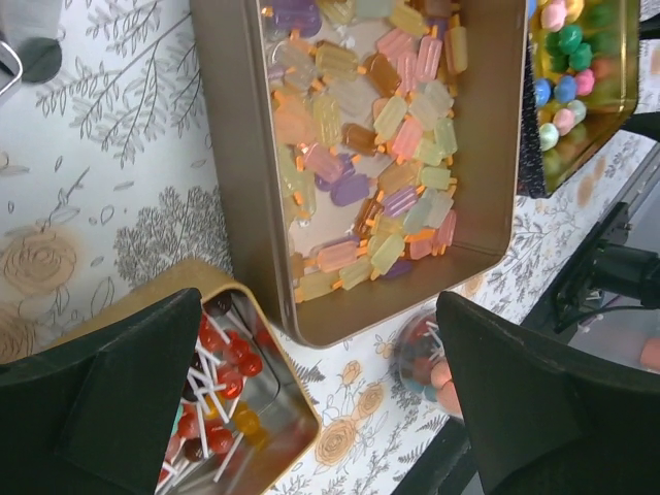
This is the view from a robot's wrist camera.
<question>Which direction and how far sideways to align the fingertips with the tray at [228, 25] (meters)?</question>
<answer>Close to 0.036 meters left.</answer>
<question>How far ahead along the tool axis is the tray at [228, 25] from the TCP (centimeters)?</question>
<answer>I'd say 9.0 centimeters.</answer>
